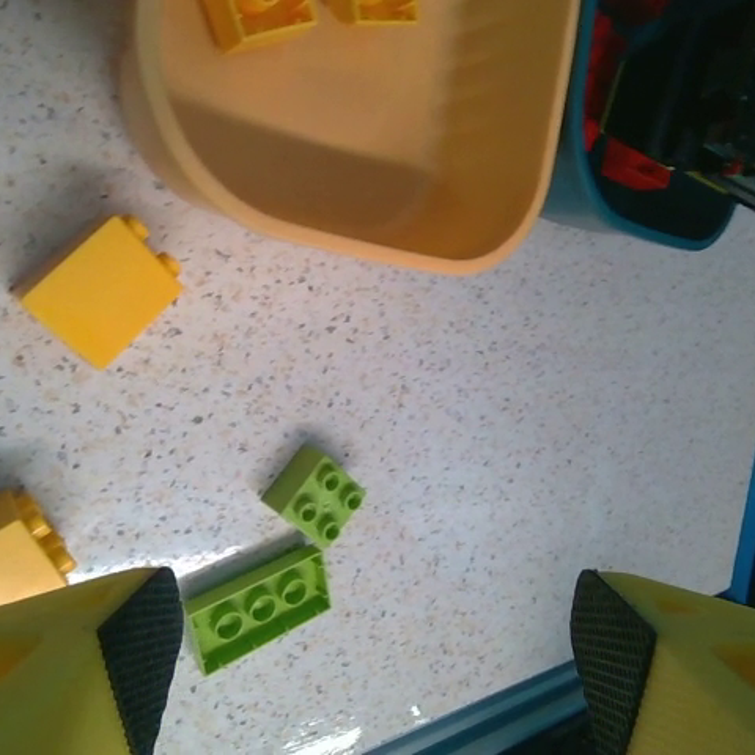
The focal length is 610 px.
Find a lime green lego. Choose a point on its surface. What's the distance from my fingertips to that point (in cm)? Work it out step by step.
Where the fingertips would meet: at (376, 601), depth ≈ 9.3 cm
Lime green lego: at (313, 494), depth ≈ 26.2 cm
Forward = object depth - fingertip depth = 26.2 - 9.3 = 16.9 cm
Right of the fingertips ≈ -2.4 cm
Down from the fingertips ≈ 1.6 cm
Total distance = √(forward² + right² + down²) = √(16.9² + (-2.4)² + 1.6²) = 17.1 cm
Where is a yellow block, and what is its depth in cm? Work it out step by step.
Position in the image: (96, 294)
Opposite edges: (57, 334), (146, 245)
Size in the image = √((146 - 57)² + (334 - 245)²) = 126 px
Real size ≈ 3.8 cm
Depth = focal length · real size / size in the image = 610 · 3.8 / 126 = 18.4 cm
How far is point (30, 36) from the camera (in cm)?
19.3
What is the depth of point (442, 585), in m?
0.347
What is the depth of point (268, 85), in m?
0.237
